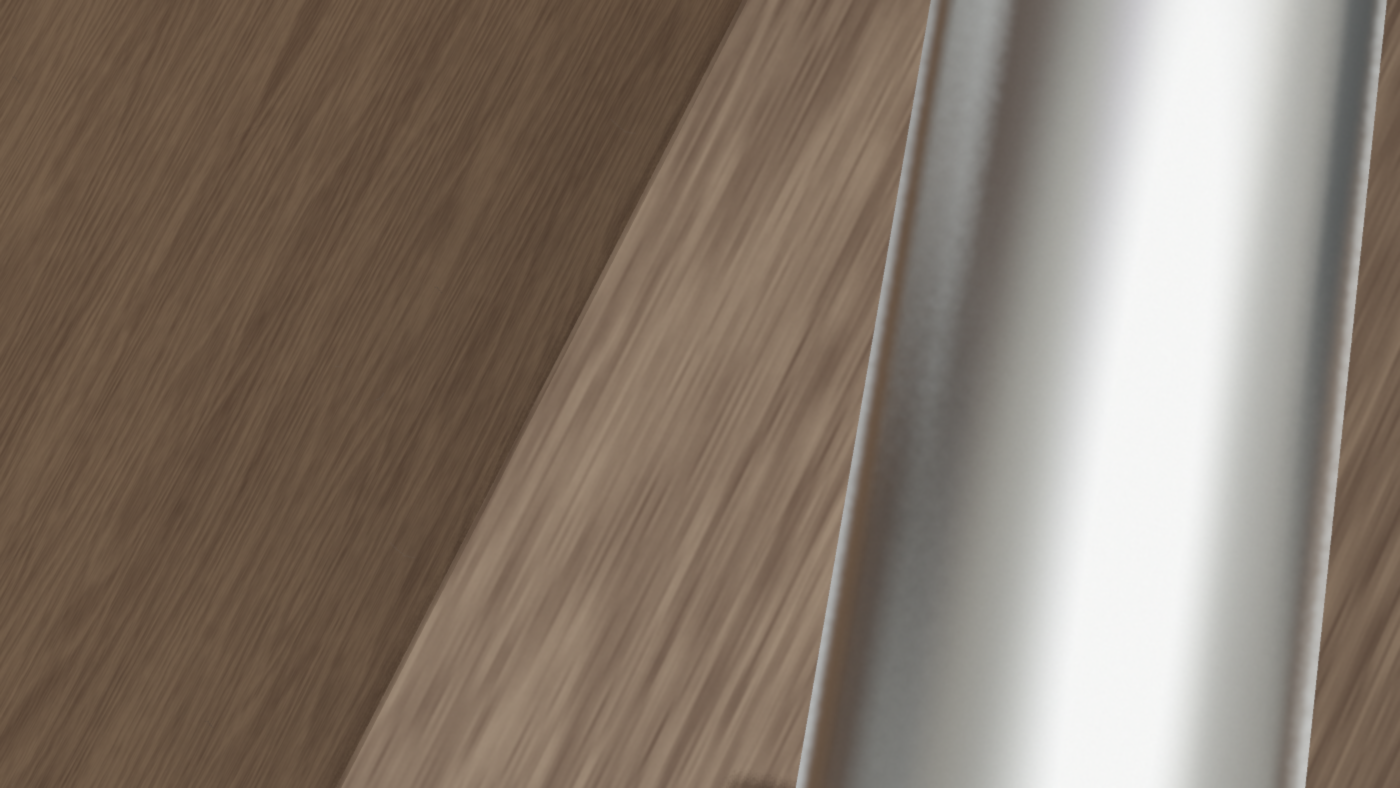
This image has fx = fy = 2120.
sensor-to-point [916, 125] distance	12.4 inches
estimated 3D distance, point [1030, 341] to point [1325, 43]	2.4 inches
point-to-point distance point [835, 396]–point [916, 125]	17.9 inches
point [1154, 388] distance to camera	10.7 inches
